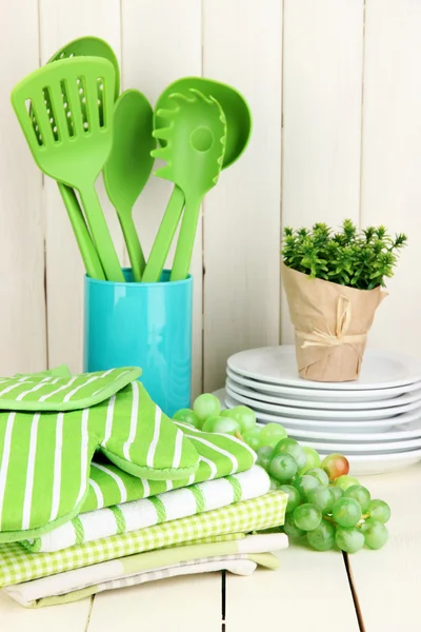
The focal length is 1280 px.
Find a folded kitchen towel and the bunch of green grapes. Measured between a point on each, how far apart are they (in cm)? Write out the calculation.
Folded kitchen towel: pixel (143, 576), depth ≈ 109.7 cm
Bunch of green grapes: pixel (302, 481), depth ≈ 118.0 cm
Offset across the image ≈ 15.9 cm
Depth offset = 118.0 − 109.7 = 8.3 cm
Distance = √(offset across the image² + depth offset²) = √(15.9² + 8.3²) = 17.9 cm
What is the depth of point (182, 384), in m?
1.461
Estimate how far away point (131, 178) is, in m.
1.528
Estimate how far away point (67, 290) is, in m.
1.634
